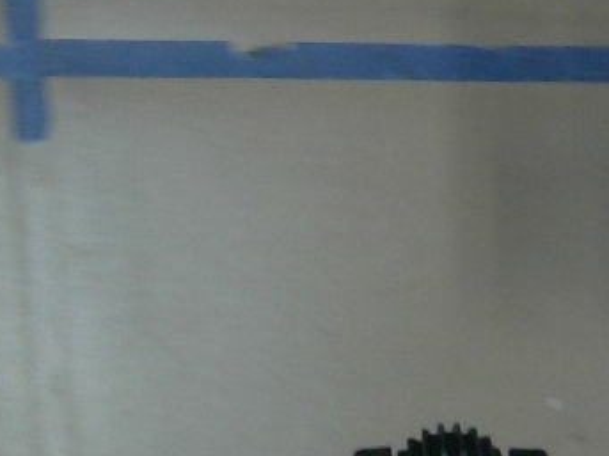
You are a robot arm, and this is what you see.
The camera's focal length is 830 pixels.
Input: Guess how far pixel <345, 311> is from the lens. Round it.
Output: 0.23 meters
Input: Guess how far pixel <11, 31> is from the lens. Round it.
Output: 0.22 meters
Input: Guess how far pixel <576, 100> is from the lens. Round it.
Output: 0.21 meters
Input: Guess how far pixel <364, 382> is from the lens. Round it.
Output: 0.23 meters
